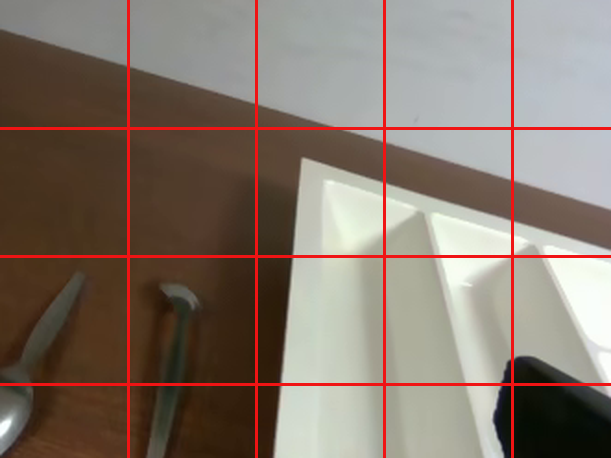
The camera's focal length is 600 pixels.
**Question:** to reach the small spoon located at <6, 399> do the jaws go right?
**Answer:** nope

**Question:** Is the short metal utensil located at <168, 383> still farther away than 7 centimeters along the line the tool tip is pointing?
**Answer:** yep

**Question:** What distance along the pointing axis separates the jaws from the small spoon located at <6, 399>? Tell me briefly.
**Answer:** 12.1 centimeters more.

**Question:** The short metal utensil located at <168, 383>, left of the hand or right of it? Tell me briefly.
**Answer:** Confirmed: left.

